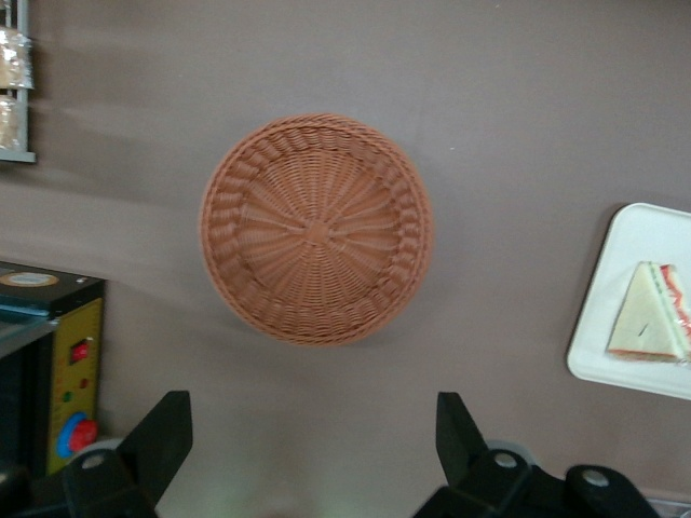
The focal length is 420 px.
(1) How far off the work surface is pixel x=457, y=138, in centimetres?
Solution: 0.0
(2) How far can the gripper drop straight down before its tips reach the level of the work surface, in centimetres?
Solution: 42.7
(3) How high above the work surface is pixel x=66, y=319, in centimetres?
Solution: 9.0
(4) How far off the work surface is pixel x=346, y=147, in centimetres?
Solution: 2.7
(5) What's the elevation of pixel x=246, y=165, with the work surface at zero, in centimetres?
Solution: 3.5
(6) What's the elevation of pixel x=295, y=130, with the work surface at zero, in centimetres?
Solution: 4.7
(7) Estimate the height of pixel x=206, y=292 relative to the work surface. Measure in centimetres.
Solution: 0.0
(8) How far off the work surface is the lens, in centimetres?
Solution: 57.7
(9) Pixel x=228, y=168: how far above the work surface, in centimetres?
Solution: 5.2
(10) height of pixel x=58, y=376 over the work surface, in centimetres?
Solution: 10.1
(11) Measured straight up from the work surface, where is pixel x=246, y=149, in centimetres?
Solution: 5.1
